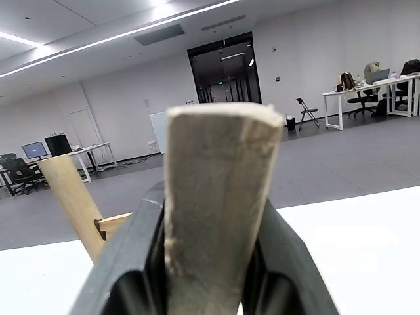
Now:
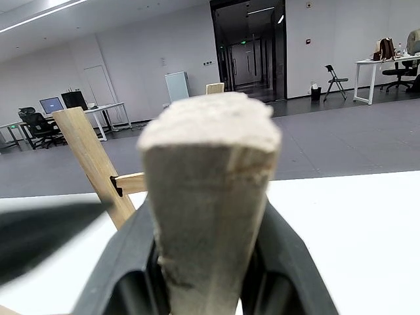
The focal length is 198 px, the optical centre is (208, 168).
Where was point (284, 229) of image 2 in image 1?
on the gripper
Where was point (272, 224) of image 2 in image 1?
on the gripper
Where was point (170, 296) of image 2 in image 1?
on the gripper
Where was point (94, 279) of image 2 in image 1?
on the gripper
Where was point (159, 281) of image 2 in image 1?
on the gripper
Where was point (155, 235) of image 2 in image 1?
on the gripper
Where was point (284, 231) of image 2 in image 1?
on the gripper
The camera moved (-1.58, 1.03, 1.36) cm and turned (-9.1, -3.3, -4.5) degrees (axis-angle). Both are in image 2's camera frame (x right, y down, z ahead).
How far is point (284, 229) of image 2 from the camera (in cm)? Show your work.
In image 1: it moves with the camera, so can't triangulate
Depth by eye: about 6.5 cm
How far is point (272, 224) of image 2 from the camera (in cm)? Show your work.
In image 1: it moves with the camera, so can't triangulate
Depth by eye: about 6.6 cm
